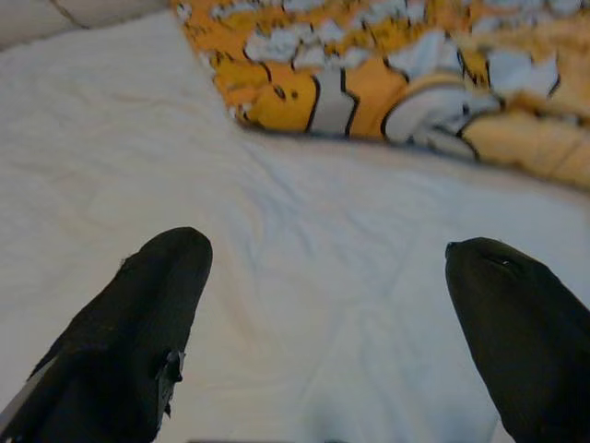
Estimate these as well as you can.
Input: From the camera's point of view, is the surface at (500, 285) or the surface at (407, 166) farther away?
a) the surface at (407, 166)
b) the surface at (500, 285)
Output: a) the surface at (407, 166)
Input: how far away is the surface at (369, 45) from the camera in this shot
a) 179.8 cm
b) 106.1 cm
c) 62.6 cm
d) 36.9 cm
Output: c) 62.6 cm
Input: From the camera's point of view, which is nearer: the surface at (19, 149) or the surface at (246, 22)?
a) the surface at (246, 22)
b) the surface at (19, 149)
Output: b) the surface at (19, 149)
Input: The surface at (369, 45) is how far from the surface at (19, 149)?
a) 15.3 cm
b) 29.2 cm
c) 8.1 cm
d) 55.4 cm
Output: d) 55.4 cm
Input: What depth would a depth sensor at the camera report for the surface at (159, 160)?
a) 8.3 cm
b) 46.2 cm
c) 14.7 cm
d) 26.1 cm
Output: b) 46.2 cm
Input: Compute the depth of the surface at (300, 276) in camera coordinates.
a) 31.9 cm
b) 123.8 cm
c) 62.8 cm
d) 16.2 cm
Output: a) 31.9 cm
Input: Could you work out the distance between the surface at (300, 276) and the surface at (159, 160)?
a) 36.3 cm
b) 25.7 cm
Output: b) 25.7 cm
